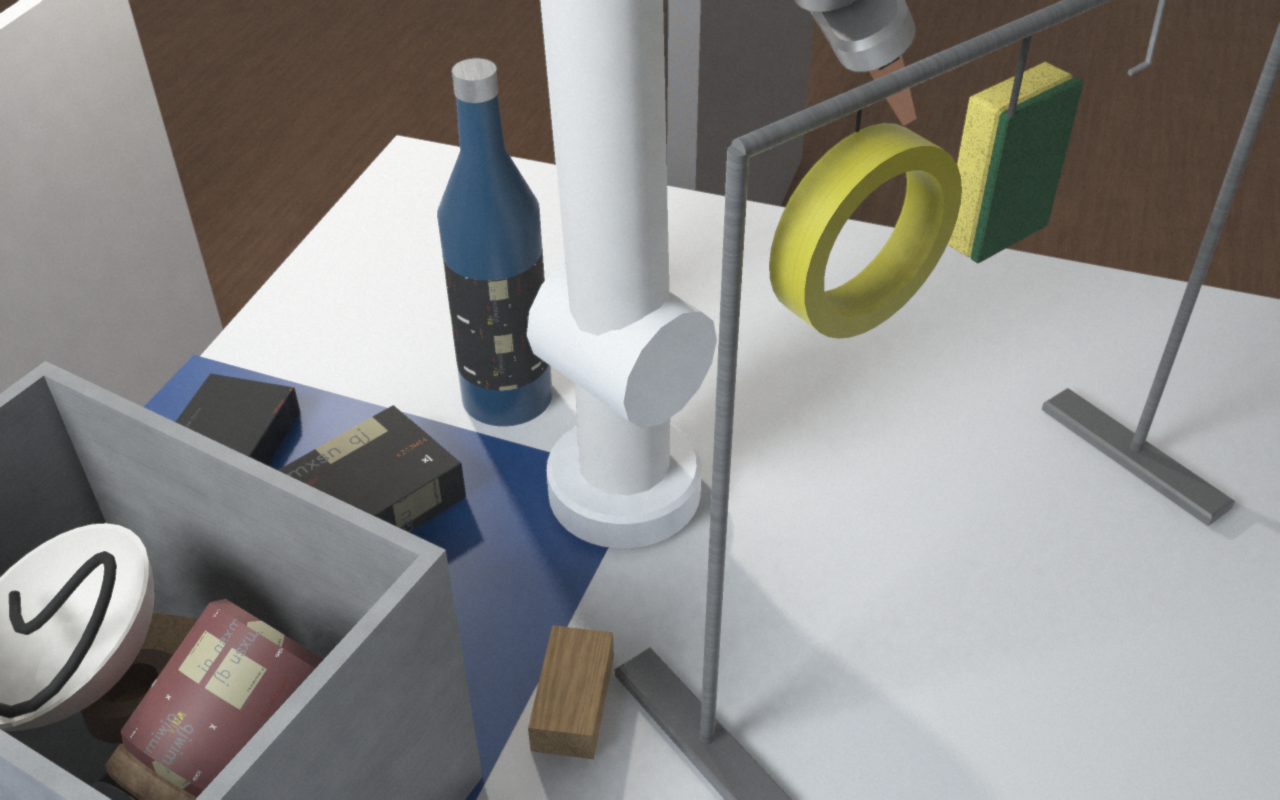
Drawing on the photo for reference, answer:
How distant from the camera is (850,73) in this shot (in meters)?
3.333

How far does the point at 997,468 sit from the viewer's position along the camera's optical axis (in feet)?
3.379

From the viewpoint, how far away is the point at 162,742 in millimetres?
664

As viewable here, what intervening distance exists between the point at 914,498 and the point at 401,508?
15.30 inches

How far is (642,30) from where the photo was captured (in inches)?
28.08

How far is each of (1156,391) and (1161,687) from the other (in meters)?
0.227

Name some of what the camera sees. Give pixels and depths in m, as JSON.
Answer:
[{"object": "sponge", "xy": [1013, 160], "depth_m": 0.677}]

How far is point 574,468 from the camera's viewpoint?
983mm

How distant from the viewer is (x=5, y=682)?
29.10 inches

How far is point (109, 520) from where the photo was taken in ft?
2.852

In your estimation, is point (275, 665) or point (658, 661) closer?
point (275, 665)

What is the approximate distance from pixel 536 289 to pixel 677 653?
294 mm

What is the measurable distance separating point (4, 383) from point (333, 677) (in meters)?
0.904

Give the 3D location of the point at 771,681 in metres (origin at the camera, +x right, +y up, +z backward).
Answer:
(0.089, -0.190, -0.885)

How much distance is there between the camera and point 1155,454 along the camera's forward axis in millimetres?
1023

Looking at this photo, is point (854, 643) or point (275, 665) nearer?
point (275, 665)

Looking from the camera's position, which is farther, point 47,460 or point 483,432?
point 483,432

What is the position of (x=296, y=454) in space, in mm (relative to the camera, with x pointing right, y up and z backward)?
(-274, -43, -1045)
